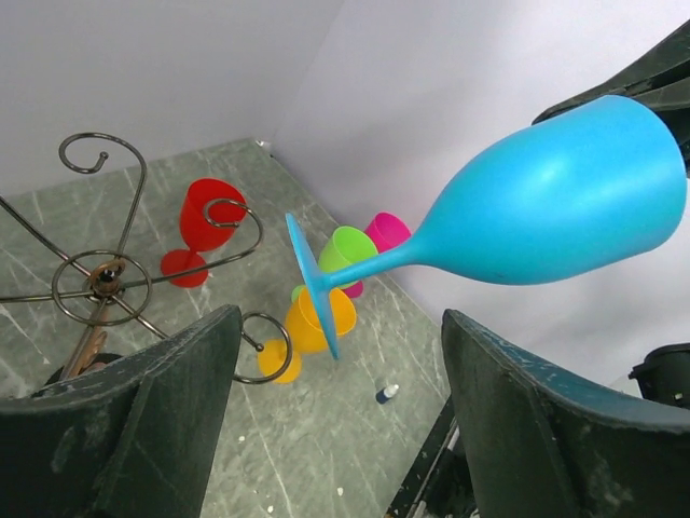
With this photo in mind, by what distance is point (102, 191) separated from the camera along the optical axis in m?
0.69

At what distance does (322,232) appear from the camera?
911 millimetres

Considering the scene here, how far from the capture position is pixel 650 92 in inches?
8.54

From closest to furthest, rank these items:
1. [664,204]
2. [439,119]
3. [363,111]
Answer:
1. [664,204]
2. [439,119]
3. [363,111]

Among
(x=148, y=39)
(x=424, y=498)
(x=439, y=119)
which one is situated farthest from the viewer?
(x=439, y=119)

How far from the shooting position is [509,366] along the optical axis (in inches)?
3.84

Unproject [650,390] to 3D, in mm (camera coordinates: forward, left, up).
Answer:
(483, -355, -148)

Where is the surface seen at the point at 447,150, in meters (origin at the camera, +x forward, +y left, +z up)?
(0.798, -0.197, 0.211)

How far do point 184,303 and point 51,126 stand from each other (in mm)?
303

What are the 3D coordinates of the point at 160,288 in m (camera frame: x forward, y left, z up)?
(0.638, 0.279, -0.041)

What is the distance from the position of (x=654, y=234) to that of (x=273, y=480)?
1.744 ft

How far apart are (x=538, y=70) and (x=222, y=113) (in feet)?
1.87

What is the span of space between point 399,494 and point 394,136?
0.64 m

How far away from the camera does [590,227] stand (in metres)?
0.18

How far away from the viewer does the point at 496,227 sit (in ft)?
0.61

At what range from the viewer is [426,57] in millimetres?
752

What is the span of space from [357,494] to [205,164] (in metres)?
0.66

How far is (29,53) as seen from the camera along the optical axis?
0.47 m

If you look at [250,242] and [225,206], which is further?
[250,242]

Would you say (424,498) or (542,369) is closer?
(542,369)

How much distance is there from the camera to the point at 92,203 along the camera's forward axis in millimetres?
665

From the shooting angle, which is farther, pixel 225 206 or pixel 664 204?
pixel 225 206

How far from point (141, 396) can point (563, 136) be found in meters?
0.19
